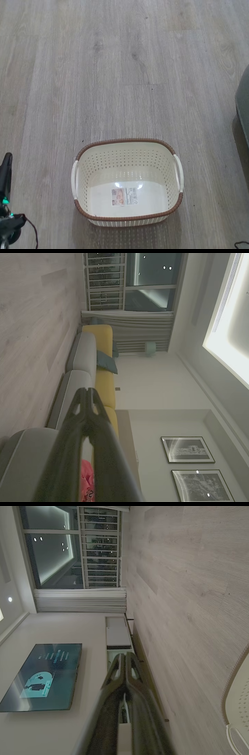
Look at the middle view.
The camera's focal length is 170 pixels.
Seen from the camera, the surface at (147, 371) lies at a depth of thirteen feet.
Of the two, the surface at (195, 340) and the seat seen at (23, 460), the farther is the surface at (195, 340).
In the comparison between the surface at (237, 403) and the surface at (203, 371), the closer to the camera is the surface at (237, 403).
distance from the surface at (147, 371) to the seat seen at (23, 460) is roughly eleven feet
As far as I can tell, the surface at (201, 448) is ten feet from the camera.
